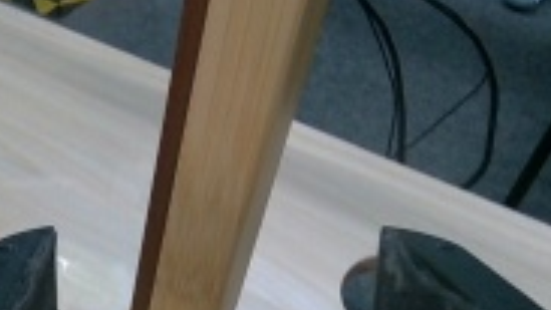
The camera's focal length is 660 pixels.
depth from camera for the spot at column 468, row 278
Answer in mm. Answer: 88 mm
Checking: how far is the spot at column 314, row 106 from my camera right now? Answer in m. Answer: 1.362 m
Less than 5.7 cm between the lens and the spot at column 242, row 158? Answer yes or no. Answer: no
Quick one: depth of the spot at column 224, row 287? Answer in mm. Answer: 147 mm
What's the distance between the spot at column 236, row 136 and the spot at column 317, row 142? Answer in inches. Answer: 10.9 in
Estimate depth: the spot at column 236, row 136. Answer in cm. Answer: 13.3 cm
